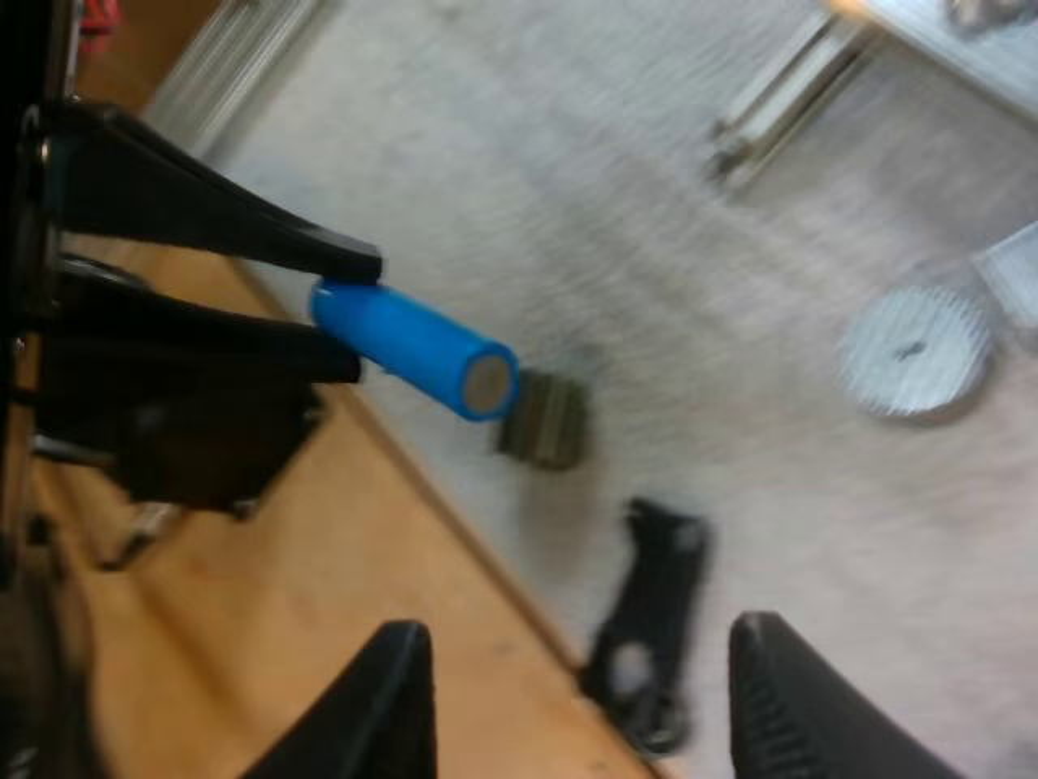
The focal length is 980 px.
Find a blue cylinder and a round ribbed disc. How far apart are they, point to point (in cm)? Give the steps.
Blue cylinder: pixel (466, 372), depth: about 20.8 cm
Round ribbed disc: pixel (920, 348), depth: about 37.5 cm
Gap across the image: about 16.1 cm
Depth gap = 37.5 - 20.8 = 16.7 cm
Distance = sqrt(gap across the image^2 + depth gap^2) = sqrt(16.1^2 + 16.7^2) = 23.2 cm
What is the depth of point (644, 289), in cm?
47.6
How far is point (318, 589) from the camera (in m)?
0.54
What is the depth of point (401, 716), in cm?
8.6
